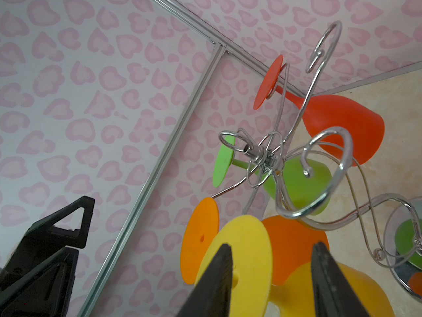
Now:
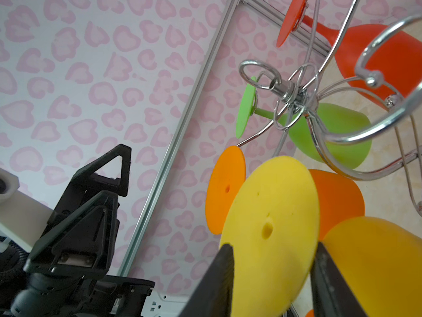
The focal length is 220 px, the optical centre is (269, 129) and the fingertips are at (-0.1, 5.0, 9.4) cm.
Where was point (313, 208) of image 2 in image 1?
[268, 265]
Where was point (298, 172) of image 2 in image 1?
[260, 232]
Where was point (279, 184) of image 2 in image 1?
[245, 241]
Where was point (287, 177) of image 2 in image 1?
[252, 235]
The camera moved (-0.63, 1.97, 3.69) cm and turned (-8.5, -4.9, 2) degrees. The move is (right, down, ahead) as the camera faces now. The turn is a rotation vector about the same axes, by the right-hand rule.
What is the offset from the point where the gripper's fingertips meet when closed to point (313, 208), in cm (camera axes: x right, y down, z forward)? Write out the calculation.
Match in image 1: (268, 265)
Lens distortion: small
Corrected for the turn = (268, 265) rotated by (8.5, 4.9, -2) degrees = (290, 223)
Parallax in x = 290 - 313 = -23 px
Pixels from centre = 290 - 269 = 21 px
Depth = (focal length · move right - pixels from centre · move ahead) / parallax = (220 · (-0.63) - 21 · 3.69) / (-23) = (-138.6 - 77.49) / (-23) = -216.09 / (-23) = 9.4 cm
Right of the camera ≈ 1.9 cm
Down from the camera ≈ 3.1 cm
Offset = (right, down, depth) - fingertips = (1.9, 3.1, 9.4) - (-0.1, 5.0, 9.4) = (2.0, -1.9, 0.0) cm
If I closed now, would that point be between the fingertips? maybe
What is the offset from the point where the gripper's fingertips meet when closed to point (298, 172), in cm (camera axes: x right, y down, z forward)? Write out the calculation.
Match in image 1: (260, 232)
Lens distortion: small, but non-square pixels can throw off triangulation
Estimated depth ≈ 11.0 cm
Right of the camera ≈ 1.4 cm
Down from the camera ≈ 2.0 cm
Offset = (right, down, depth) - fingertips = (1.4, 2.0, 11.0) - (-0.1, 5.0, 9.4) = (1.5, -3.0, 1.6) cm
If I closed now, would that point be between the fingertips? no
